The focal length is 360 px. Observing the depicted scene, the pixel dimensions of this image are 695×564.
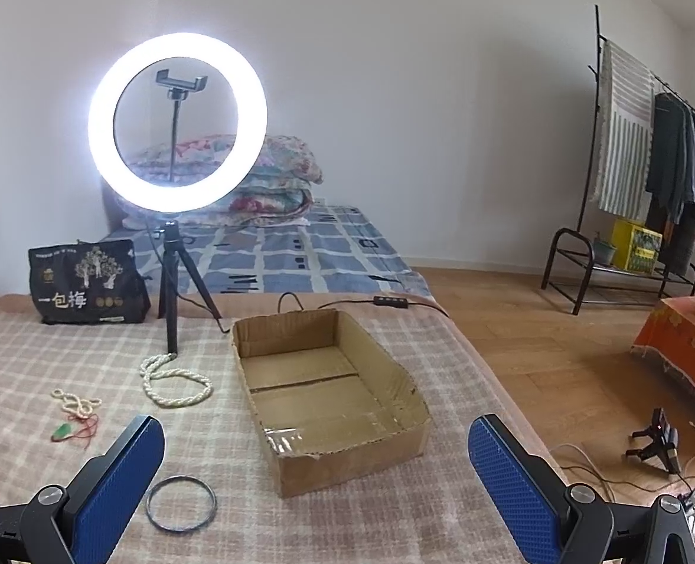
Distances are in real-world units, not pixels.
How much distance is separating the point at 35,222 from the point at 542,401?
5.025 feet

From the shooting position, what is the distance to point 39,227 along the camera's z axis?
69.0 cm

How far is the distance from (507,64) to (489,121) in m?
0.37

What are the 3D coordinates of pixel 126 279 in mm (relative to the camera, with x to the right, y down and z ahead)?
(-373, -10, 535)

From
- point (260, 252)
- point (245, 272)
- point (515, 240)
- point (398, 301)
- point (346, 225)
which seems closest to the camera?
point (398, 301)

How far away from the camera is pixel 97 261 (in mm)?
515

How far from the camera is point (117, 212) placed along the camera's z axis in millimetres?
1128

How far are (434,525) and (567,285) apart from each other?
207.5 cm

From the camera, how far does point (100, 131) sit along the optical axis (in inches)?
15.55

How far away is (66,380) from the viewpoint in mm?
388

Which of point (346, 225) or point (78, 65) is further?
point (346, 225)

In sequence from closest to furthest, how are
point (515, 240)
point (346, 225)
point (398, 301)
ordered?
point (398, 301)
point (346, 225)
point (515, 240)

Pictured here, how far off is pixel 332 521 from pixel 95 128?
1.864ft

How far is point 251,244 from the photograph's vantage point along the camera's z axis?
106.4cm

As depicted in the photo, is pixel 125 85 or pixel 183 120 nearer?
pixel 125 85

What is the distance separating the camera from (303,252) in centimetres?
102.0

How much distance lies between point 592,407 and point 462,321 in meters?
0.64

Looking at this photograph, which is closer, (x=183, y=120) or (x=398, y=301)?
(x=398, y=301)

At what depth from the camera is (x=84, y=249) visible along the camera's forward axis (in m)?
0.51

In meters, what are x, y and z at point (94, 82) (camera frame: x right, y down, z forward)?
(-0.814, -0.694, 0.858)

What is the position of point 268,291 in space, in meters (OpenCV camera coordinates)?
(-0.168, 0.020, 0.762)

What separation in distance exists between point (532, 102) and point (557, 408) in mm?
1609

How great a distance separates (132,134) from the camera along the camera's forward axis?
1.25 meters
